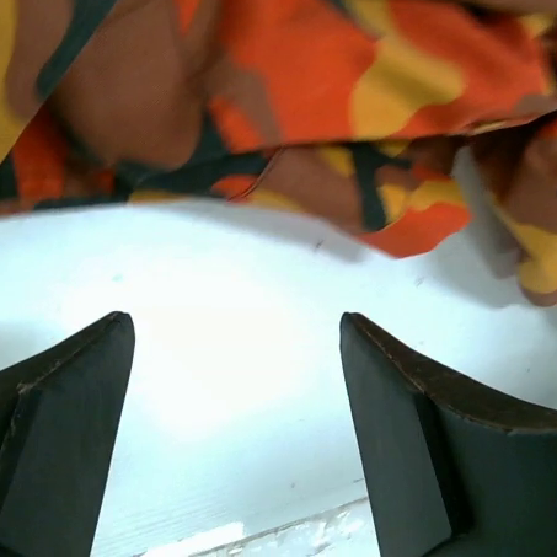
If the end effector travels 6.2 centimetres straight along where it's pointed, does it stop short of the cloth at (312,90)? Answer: yes
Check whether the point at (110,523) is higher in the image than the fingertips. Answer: No.
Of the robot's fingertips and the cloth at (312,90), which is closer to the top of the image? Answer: The cloth at (312,90) is closer to the top edge than the robot's fingertips.
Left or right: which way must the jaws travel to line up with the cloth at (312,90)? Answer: Should be right.
